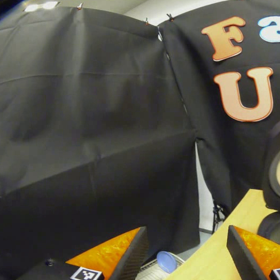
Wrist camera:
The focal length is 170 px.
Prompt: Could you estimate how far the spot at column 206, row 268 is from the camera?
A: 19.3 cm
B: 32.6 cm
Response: B

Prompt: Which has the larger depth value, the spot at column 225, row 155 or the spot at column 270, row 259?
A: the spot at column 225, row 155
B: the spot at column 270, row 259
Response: A

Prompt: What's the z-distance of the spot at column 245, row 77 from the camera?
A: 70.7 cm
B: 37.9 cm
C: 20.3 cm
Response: A

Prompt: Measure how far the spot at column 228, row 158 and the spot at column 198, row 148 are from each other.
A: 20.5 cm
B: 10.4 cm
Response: A

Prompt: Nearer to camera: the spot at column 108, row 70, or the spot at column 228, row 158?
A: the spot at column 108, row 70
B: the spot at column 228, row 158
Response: A

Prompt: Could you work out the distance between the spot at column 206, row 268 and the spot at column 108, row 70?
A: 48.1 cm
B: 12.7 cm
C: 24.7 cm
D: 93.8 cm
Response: D

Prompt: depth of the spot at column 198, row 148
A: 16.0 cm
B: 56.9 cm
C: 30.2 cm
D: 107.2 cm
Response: D

